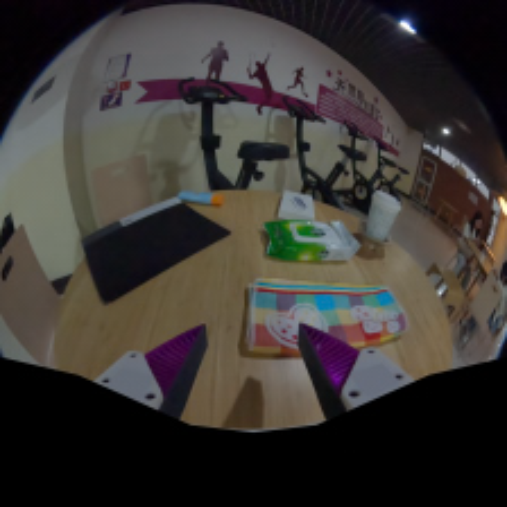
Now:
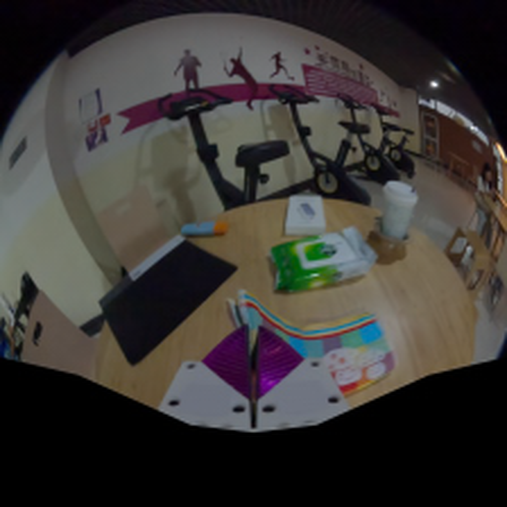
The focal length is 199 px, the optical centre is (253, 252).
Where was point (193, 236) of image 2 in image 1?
[190, 201]
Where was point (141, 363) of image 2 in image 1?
[116, 302]
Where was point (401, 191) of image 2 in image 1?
[388, 199]
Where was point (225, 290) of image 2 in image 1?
[217, 249]
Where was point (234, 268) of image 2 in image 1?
[227, 232]
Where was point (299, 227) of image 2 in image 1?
[291, 214]
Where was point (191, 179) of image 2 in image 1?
[185, 165]
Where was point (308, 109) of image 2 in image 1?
[313, 128]
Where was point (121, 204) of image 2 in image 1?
[117, 167]
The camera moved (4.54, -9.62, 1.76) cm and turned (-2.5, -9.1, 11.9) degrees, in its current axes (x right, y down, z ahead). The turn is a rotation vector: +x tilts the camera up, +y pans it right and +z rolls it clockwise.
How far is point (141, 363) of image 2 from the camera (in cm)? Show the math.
In image 1: (116, 302)
Lens distortion: too large to triangulate
Depth ≈ 28.2 cm
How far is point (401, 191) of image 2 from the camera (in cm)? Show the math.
In image 1: (388, 199)
Lens distortion: too large to triangulate
Depth ≈ 32.8 cm
